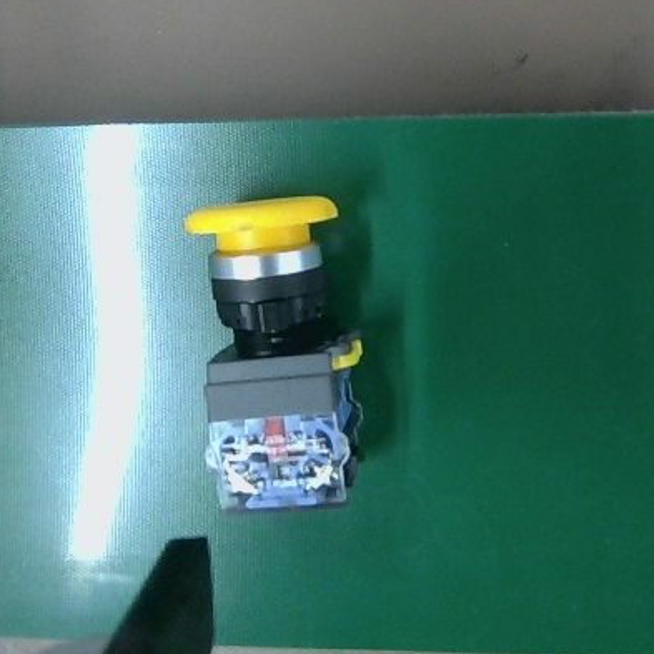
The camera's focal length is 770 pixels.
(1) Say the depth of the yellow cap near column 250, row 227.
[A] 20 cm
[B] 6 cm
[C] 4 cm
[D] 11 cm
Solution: A
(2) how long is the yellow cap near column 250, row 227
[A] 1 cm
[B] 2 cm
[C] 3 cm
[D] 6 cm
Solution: C
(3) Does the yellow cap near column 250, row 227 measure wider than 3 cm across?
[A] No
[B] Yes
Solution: A
